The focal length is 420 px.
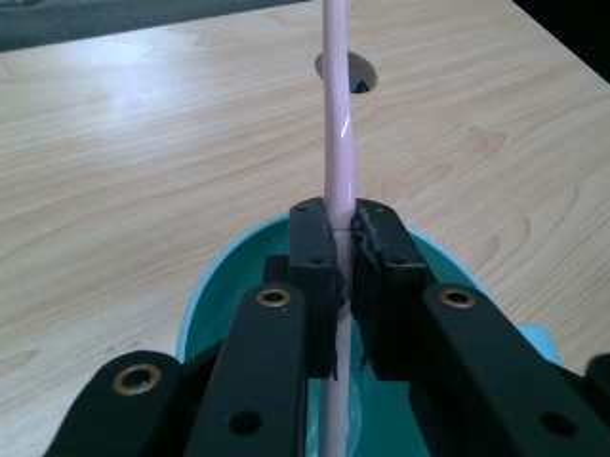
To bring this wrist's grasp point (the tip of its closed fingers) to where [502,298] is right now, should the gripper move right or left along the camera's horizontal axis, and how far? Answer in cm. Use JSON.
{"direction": "right", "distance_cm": 10.8}

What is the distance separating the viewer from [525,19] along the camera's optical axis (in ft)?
1.433

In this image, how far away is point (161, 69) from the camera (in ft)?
0.898

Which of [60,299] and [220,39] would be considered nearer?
[60,299]

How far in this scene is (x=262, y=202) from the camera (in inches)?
9.37

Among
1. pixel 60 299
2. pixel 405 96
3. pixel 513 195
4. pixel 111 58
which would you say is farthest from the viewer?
pixel 405 96

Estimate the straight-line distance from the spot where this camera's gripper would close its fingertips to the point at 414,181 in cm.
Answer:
17.9

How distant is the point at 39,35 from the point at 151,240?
128.4 centimetres

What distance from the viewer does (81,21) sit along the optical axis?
1.224m

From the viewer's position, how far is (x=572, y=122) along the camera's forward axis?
35.7cm

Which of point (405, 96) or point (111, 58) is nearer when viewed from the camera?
point (111, 58)

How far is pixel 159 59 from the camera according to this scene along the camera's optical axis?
0.913 ft

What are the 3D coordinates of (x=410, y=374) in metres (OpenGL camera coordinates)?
(0.021, -0.030, -0.084)

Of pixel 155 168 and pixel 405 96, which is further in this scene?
pixel 405 96

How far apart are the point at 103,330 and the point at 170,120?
13.2 cm

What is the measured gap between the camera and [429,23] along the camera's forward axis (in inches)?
15.21

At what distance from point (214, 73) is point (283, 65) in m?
0.052

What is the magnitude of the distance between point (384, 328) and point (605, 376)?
0.036 metres

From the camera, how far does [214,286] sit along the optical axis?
0.090m

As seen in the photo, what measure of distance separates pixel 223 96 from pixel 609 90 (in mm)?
372

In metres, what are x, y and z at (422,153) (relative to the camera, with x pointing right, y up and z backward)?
(0.082, 0.053, -0.292)

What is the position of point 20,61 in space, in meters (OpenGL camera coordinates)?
(-0.175, 0.103, -0.249)

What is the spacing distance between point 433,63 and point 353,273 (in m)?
0.314

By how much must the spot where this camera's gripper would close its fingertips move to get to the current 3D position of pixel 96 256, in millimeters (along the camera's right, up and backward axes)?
(-110, -11, -87)

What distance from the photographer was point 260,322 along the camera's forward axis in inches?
2.64

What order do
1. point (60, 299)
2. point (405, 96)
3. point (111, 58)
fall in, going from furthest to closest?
point (405, 96) → point (111, 58) → point (60, 299)

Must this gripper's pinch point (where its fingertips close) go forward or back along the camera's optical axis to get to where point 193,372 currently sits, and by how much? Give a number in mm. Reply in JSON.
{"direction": "back", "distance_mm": 46}
